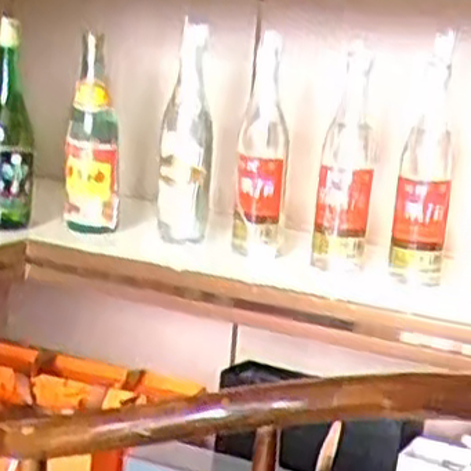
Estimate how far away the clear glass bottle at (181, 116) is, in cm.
118.4
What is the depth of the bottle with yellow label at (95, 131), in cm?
120.9
